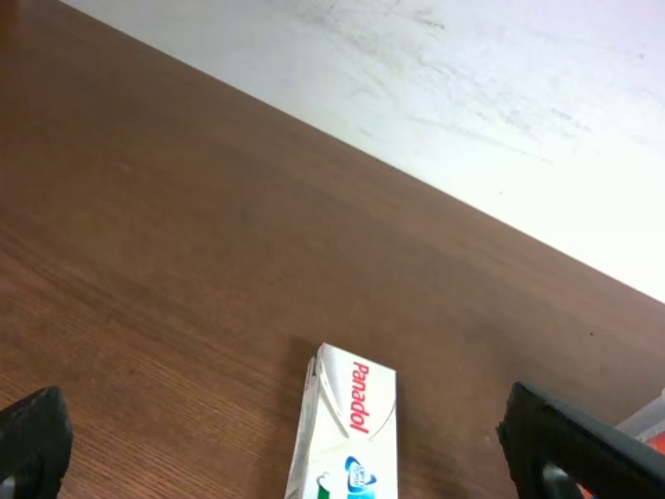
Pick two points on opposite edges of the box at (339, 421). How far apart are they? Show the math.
Physical size ≈ 5.4 cm
Opposite edges: (299, 421), (395, 421)
Size in pixels = 395 - 299 = 96 px
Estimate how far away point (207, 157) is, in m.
0.450
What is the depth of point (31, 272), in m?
0.276
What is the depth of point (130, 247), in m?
0.322
